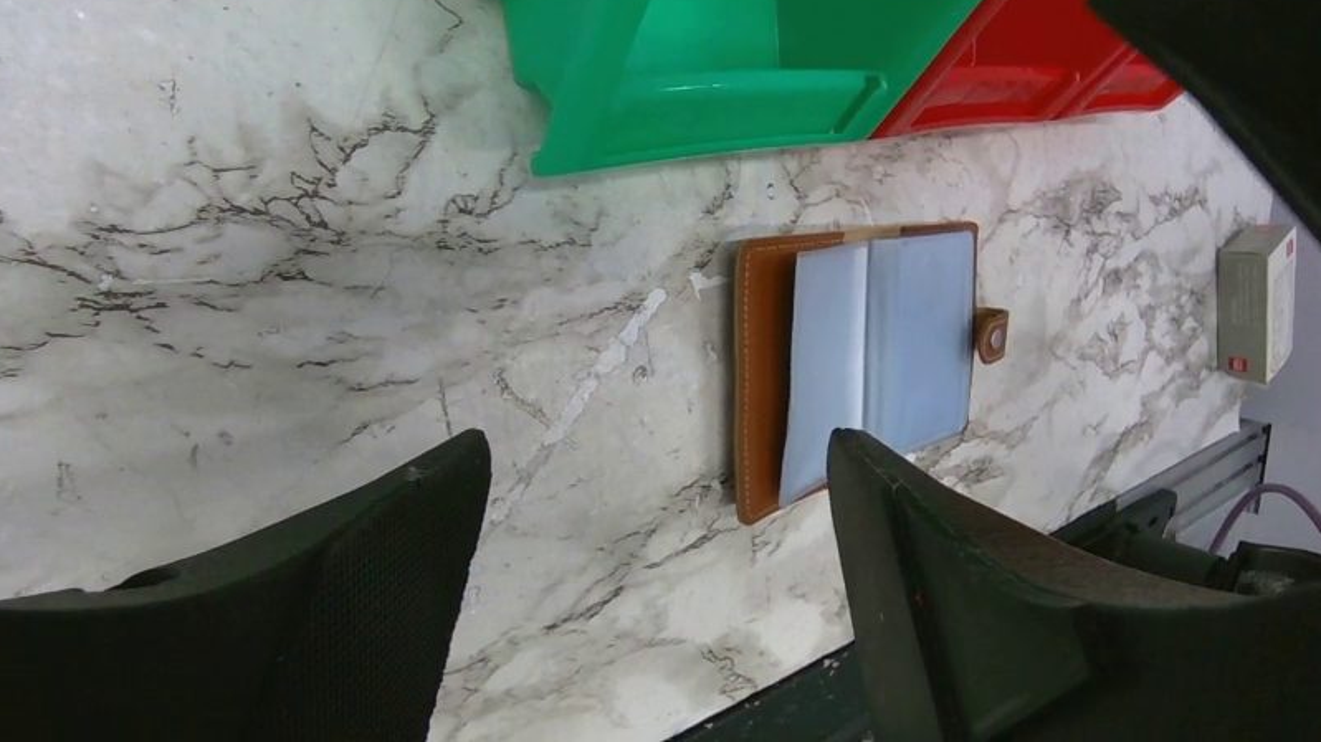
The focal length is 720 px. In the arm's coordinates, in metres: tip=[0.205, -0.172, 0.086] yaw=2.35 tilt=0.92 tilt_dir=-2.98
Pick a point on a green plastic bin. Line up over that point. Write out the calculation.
Green plastic bin: at (698, 52)
Where the gripper would land: (504, 380)
Gap right in the picture ≈ 0.067 m
Gap up in the picture ≈ 0.101 m
Picture right, in the arm's axes = (cos(yaw), sin(yaw)) = (cos(2.35), sin(2.35)) = (-0.703, 0.711)
Picture up, in the arm's axes = (-sin(yaw), cos(yaw)) = (-0.711, -0.703)
Move = gap right · picture right + gap up · picture up = 0.067 · (-0.703, 0.711) + 0.101 · (-0.711, -0.703) = (-0.119, -0.023) m
Target = tip + move = (0.205, -0.172) + (-0.119, -0.023) = (0.086, -0.195) m
Length of the move = √((-0.119)² + (-0.023)²) = 0.121 m
Lined up before moving (within 0.02 m)? 0.121 ≥ 0.02, so no
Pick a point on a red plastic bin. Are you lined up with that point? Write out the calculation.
Red plastic bin: at (1034, 63)
Where the gripper would land: (504, 380)
Gap right in the picture ≈ 0.212 m
Gap up in the picture ≈ 0.111 m
Picture right, in the arm's axes = (cos(yaw), sin(yaw)) = (cos(2.35), sin(2.35)) = (-0.703, 0.711)
Picture up, in the arm's axes = (-sin(yaw), cos(yaw)) = (-0.711, -0.703)
Move = gap right · picture right + gap up · picture up = 0.212 · (-0.703, 0.711) + 0.111 · (-0.711, -0.703) = (-0.228, 0.073) m
Target = tip + move = (0.205, -0.172) + (-0.228, 0.073) = (-0.023, -0.099) m
Length of the move = √((-0.228)² + 0.073²) = 0.239 m
Lined up (within 0.02 m)? 0.239 ≥ 0.02, so no
